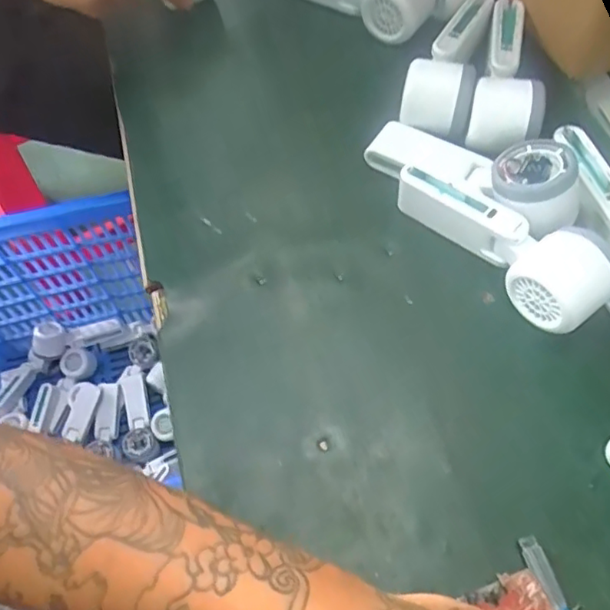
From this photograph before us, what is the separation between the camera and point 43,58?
0.641 metres

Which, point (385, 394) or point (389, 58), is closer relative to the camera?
point (385, 394)

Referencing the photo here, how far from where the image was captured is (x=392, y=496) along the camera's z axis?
0.370m

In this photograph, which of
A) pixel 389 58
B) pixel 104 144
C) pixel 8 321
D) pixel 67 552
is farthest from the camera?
pixel 8 321

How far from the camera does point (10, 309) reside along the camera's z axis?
105.8cm

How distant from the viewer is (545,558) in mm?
346

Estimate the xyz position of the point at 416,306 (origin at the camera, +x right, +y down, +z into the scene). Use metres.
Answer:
(0.083, 0.001, 0.431)

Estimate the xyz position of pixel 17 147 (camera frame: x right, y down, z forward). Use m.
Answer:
(-0.673, -0.368, 1.341)

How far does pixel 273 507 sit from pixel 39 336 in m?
0.873

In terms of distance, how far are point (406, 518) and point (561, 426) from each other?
0.119 meters

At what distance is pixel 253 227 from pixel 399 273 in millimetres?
121

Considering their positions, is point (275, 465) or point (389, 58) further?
point (389, 58)

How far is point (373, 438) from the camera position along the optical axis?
1.263ft

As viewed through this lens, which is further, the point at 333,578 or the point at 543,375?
the point at 543,375

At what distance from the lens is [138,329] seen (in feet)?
3.842

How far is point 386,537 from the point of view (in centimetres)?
36.0

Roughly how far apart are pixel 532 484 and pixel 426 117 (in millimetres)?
292

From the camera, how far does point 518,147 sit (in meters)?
0.435

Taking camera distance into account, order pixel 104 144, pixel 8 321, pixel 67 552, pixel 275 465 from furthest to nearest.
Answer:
pixel 8 321 → pixel 104 144 → pixel 275 465 → pixel 67 552

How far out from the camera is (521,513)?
36.3cm

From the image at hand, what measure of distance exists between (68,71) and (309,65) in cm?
29.3

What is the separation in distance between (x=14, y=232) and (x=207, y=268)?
1.877 feet

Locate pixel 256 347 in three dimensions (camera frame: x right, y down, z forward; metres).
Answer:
(-0.035, 0.031, 0.418)
